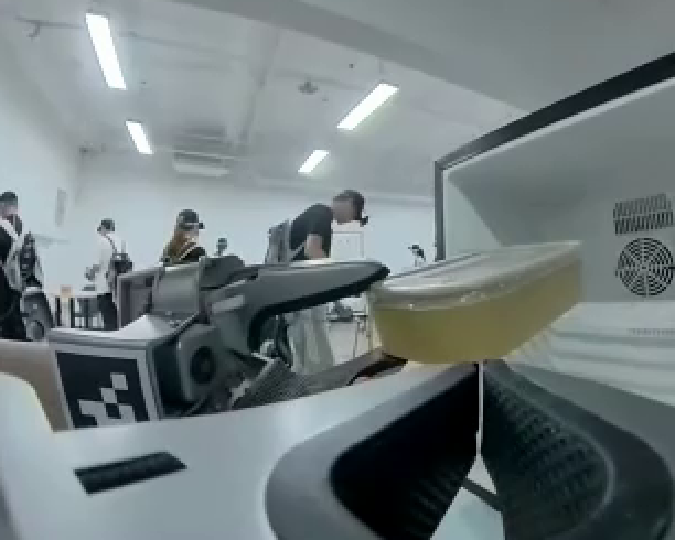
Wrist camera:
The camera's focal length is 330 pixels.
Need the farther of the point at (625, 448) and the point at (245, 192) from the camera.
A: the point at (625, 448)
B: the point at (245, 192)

B

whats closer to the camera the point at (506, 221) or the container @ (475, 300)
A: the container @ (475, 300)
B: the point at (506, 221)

A

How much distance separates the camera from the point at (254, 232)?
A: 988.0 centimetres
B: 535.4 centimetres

B

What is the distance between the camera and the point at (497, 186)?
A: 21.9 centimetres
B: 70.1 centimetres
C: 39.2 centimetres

C

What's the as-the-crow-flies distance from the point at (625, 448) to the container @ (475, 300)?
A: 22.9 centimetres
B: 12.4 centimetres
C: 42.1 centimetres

B

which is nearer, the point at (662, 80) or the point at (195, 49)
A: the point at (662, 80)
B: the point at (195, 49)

A

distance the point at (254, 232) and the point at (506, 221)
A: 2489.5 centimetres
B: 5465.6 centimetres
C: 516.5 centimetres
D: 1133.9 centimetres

C

